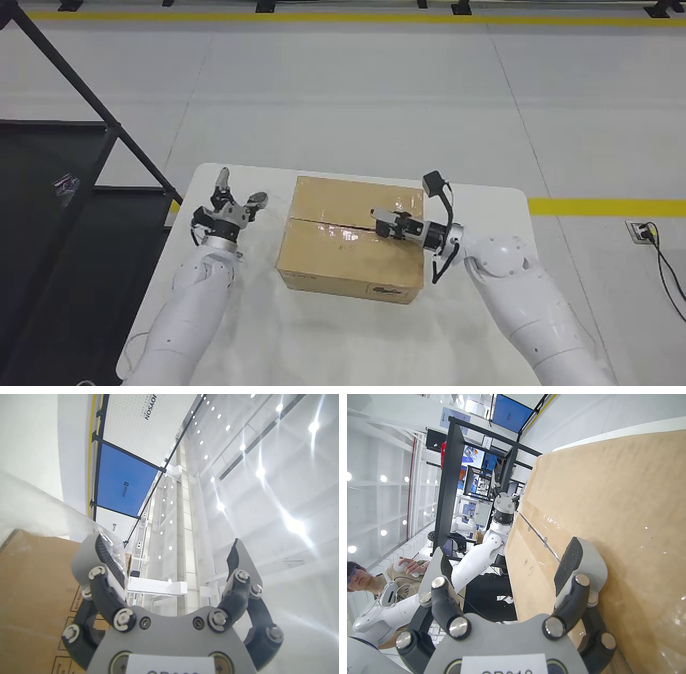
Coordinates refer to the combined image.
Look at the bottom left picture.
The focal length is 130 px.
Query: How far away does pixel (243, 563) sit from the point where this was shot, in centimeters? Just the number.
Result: 9.4
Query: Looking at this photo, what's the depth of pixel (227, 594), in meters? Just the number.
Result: 0.074
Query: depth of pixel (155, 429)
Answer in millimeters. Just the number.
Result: 1701
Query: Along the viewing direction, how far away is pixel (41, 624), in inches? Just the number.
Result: 4.7
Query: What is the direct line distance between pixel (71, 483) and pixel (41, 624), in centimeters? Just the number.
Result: 204.2
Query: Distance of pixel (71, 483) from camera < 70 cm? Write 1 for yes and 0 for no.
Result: 0
